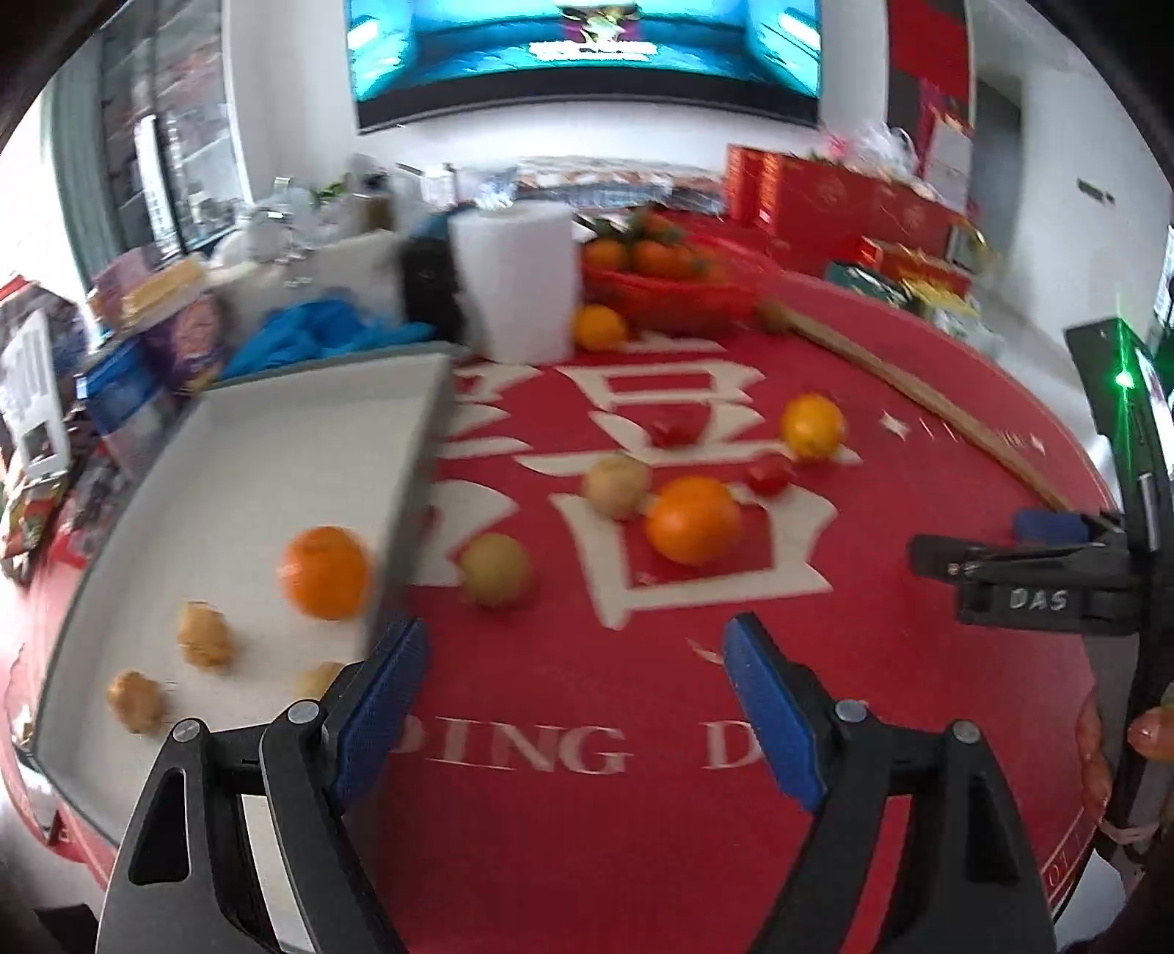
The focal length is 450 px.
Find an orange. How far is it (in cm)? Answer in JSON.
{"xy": [695, 518], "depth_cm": 15.6}
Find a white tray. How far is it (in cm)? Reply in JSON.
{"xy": [279, 455], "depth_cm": 23.0}
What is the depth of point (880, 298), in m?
0.971
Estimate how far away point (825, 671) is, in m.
0.138
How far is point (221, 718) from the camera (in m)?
0.123
